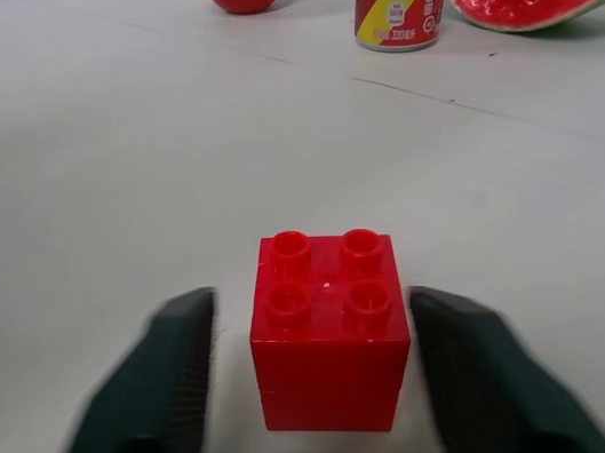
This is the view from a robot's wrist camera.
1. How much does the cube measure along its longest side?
Around 4.6 cm.
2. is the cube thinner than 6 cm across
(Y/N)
Y.
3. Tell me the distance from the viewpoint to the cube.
Around 8.9 cm.
